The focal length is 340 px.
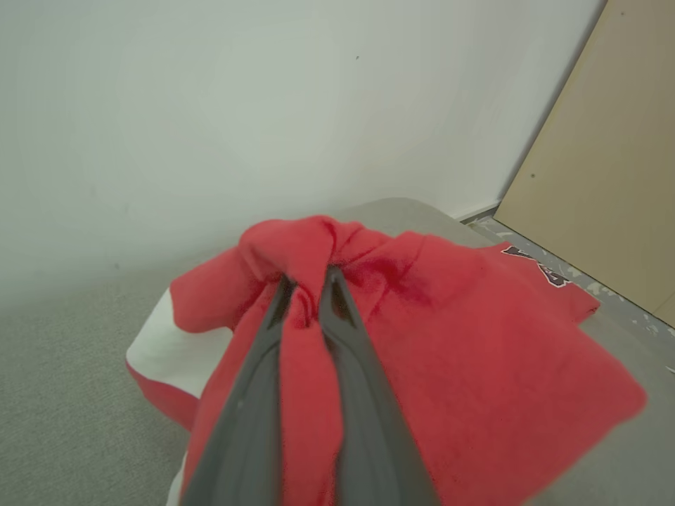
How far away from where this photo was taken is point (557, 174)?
49.06 inches

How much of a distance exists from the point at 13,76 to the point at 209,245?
329mm

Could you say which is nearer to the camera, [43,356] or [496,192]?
[43,356]

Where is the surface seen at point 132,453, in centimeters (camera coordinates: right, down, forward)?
(-13.7, 13.5, 20.6)

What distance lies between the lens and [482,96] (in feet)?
2.960

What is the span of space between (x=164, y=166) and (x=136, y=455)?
0.365 m

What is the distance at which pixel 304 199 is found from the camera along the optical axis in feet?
2.178

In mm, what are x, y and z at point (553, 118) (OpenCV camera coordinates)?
(724, -453, 1205)

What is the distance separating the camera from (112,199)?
1.378ft

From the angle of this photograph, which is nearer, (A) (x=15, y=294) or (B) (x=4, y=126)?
(B) (x=4, y=126)

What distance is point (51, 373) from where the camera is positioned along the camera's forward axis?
0.774 ft

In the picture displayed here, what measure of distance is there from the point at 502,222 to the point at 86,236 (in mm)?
1409

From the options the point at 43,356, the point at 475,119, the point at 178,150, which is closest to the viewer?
the point at 43,356

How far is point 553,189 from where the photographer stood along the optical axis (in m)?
1.268

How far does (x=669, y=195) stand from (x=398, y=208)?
3.048 ft

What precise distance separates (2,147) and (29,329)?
7.93 inches

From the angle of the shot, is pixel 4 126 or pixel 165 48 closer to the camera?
pixel 4 126

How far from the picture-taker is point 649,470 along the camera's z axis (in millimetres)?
321

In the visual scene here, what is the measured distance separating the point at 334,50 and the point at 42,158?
42.6cm

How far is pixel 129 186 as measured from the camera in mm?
427

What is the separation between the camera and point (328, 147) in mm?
635

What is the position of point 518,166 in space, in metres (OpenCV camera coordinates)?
(0.680, -0.328, 1.350)

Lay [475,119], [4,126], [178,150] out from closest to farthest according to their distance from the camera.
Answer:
[4,126]
[178,150]
[475,119]
